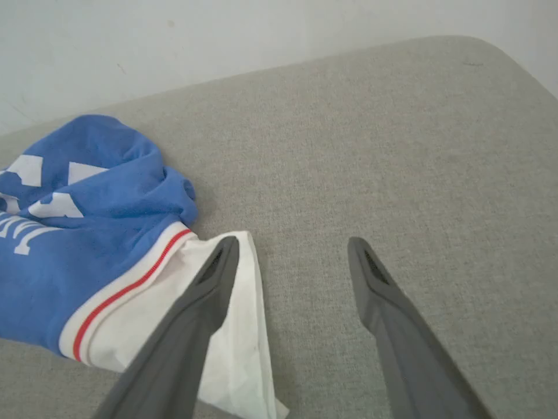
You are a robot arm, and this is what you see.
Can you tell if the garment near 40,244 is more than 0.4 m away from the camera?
no
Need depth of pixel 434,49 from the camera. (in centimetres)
approx. 33.6 cm
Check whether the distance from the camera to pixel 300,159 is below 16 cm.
no
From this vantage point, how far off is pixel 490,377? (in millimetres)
approx. 138 mm
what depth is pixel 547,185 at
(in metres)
approx. 0.189 m
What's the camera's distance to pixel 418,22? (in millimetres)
approx. 451 mm
